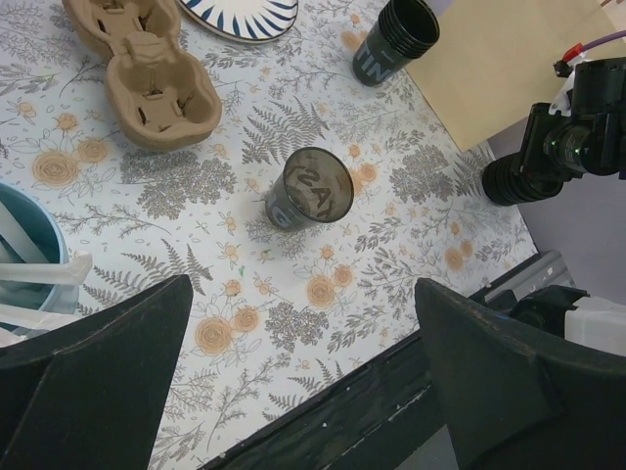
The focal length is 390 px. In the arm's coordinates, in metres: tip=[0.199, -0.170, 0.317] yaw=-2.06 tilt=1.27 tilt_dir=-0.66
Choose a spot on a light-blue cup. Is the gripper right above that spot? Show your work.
Light-blue cup: at (29, 212)
Spot straight below the gripper: (164, 340)
Offset right in the image ~ -0.119 m
Offset up in the image ~ 0.067 m
Image right, in the arm's axes = (cos(yaw), sin(yaw)) = (cos(-2.06), sin(-2.06)) = (-0.470, -0.883)
Image up, in the arm's axes = (-sin(yaw), cos(yaw)) = (0.883, -0.470)
Move = offset right * image right + offset up * image up = -0.119 * (-0.470, -0.883) + 0.067 * (0.883, -0.470) = (0.115, 0.074) m
New position = tip + move = (0.199, -0.170) + (0.115, 0.074) = (0.314, -0.096) m
Distance to move = sqrt(0.115**2 + 0.074**2) = 0.137 m
Lined up (within 0.02 m)? 0.137 >= 0.02, so no
